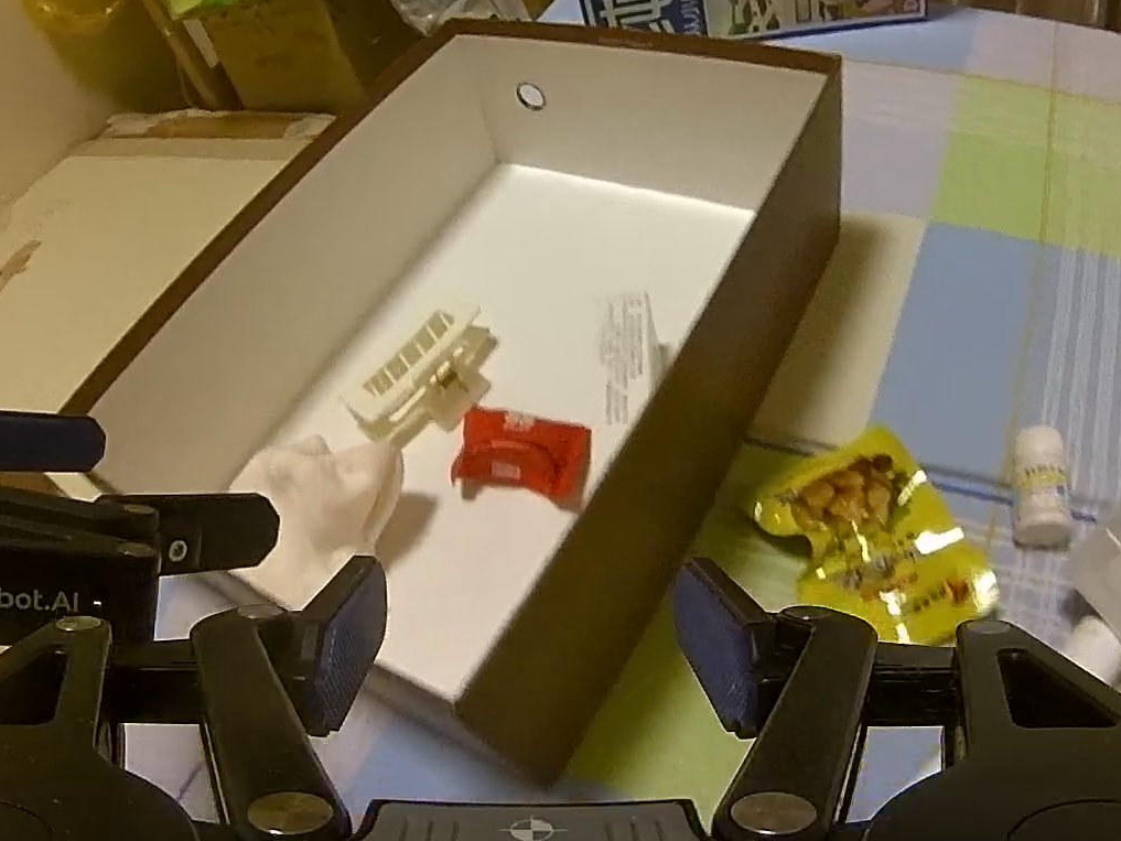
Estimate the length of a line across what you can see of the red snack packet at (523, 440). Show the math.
True size ≈ 3.2 cm
Opposite edges: (516, 485), (527, 416)
Size in the image = sqrt((527 - 516)^2 + (485 - 416)^2) = 70 px
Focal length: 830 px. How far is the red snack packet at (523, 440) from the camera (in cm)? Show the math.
Depth = focal length * true size / size in the image = 830 * 3.2 / 70 = 37.9 cm
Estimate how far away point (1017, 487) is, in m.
0.31
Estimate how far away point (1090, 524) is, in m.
0.30
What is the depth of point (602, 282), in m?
0.46
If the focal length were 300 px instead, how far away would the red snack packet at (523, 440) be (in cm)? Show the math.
Depth = focal length * true size / size in the image = 300 * 3.2 / 70 = 13.7 cm
